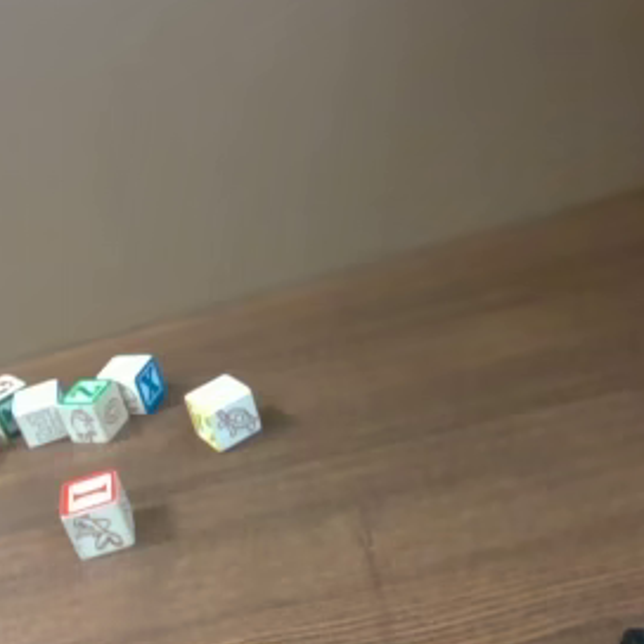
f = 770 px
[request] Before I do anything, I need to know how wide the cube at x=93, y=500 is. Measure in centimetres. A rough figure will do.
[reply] I'd say 3 centimetres.
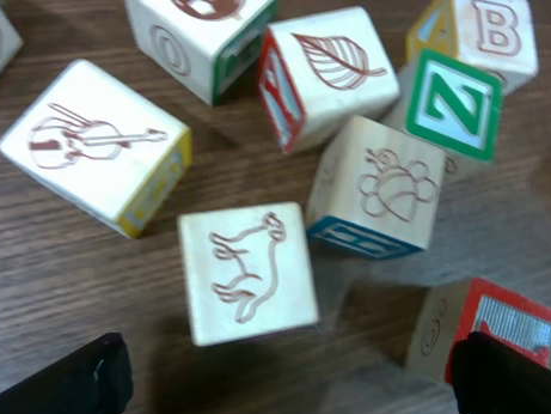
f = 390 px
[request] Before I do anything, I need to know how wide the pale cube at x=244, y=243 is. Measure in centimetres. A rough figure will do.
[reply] I'd say 3 centimetres.
